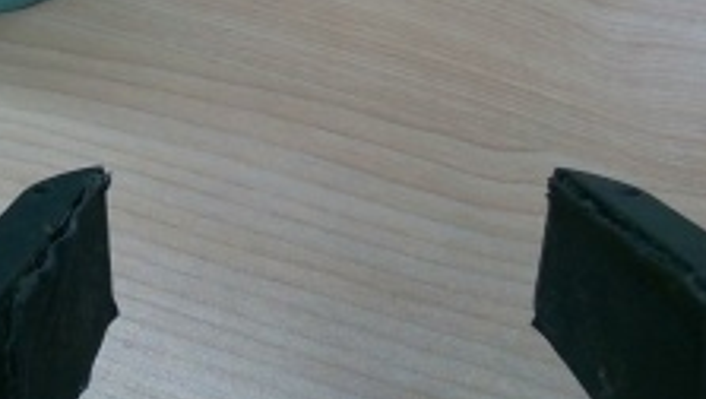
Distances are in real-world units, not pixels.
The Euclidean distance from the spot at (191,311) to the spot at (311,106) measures 6.6 centimetres.
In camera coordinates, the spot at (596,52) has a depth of 20.5 centimetres.
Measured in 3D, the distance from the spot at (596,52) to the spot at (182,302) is 13.7 centimetres.
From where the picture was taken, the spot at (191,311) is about 15.0 centimetres away.
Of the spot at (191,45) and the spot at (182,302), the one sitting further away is the spot at (191,45).
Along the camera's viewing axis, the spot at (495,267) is 16.4 centimetres out.
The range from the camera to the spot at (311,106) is 18.5 centimetres.
